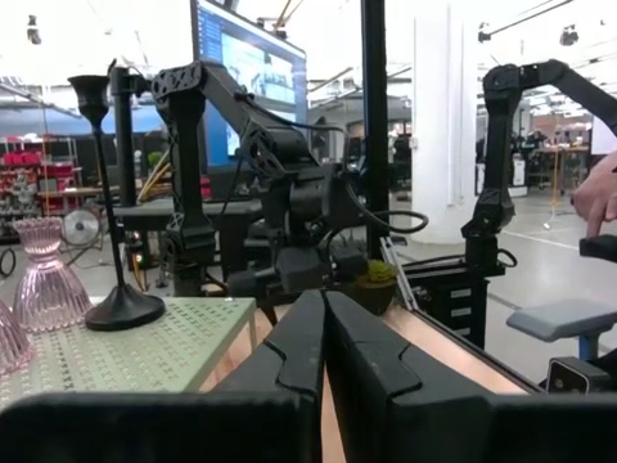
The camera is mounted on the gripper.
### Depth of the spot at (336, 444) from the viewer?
0.396 m

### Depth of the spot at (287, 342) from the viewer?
0.074 m

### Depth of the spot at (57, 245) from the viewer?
0.348 m

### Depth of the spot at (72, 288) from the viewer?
0.352 m

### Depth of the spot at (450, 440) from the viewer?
0.043 m

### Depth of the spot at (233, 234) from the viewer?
1.040 m

